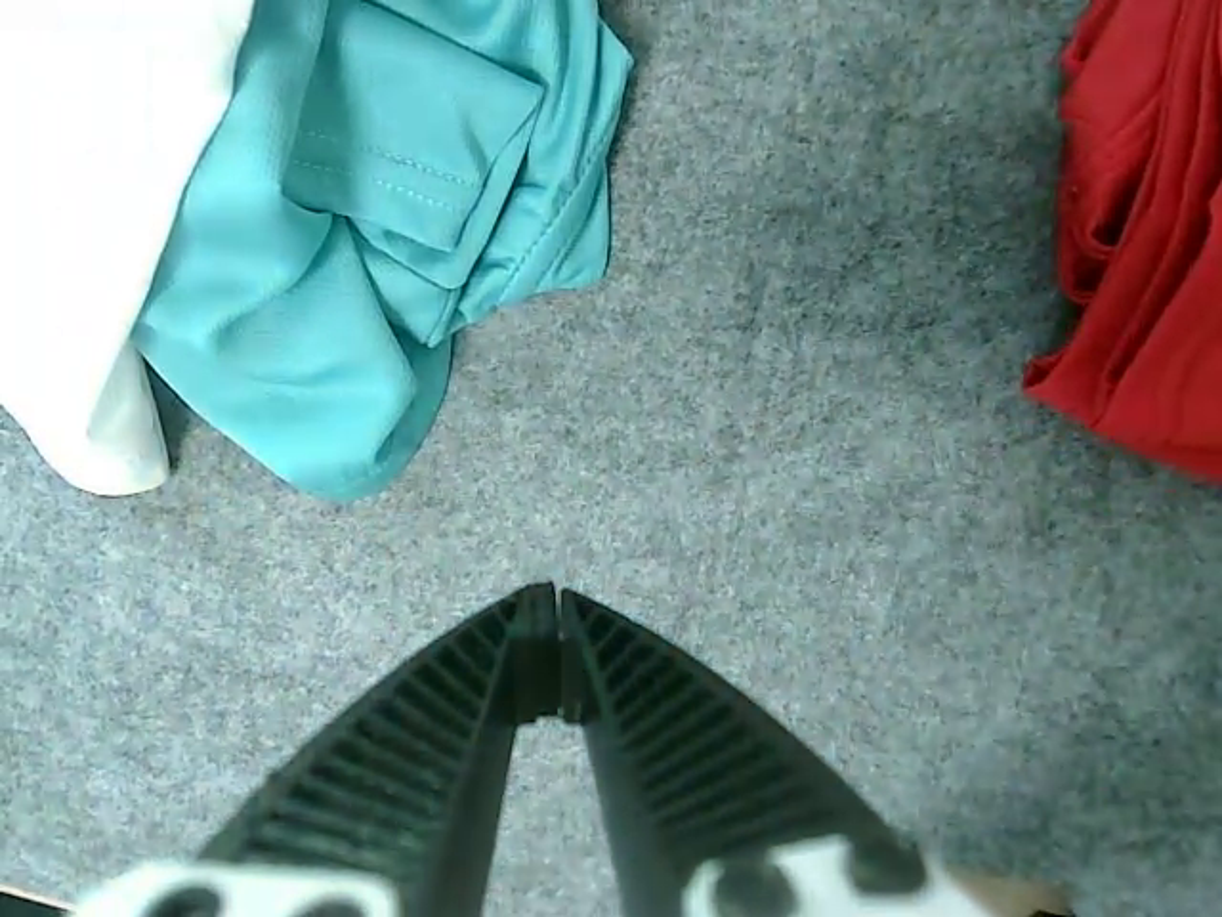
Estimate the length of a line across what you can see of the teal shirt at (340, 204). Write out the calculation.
True span: about 8.8 cm
Opposite edges: (205, 153), (560, 288)
Apparent span = sqrt((560 - 205)^2 + (288 - 153)^2) = 380 px
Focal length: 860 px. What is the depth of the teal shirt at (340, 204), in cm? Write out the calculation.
Depth = focal length * true span / apparent span = 860 * 8.8 / 380 = 19.9 cm
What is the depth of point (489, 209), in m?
0.209
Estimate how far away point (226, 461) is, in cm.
25.3
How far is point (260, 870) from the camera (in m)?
0.077
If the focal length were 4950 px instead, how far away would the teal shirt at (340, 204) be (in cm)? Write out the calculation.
Depth = focal length * true span / apparent span = 4950 * 8.8 / 380 = 114.6 cm
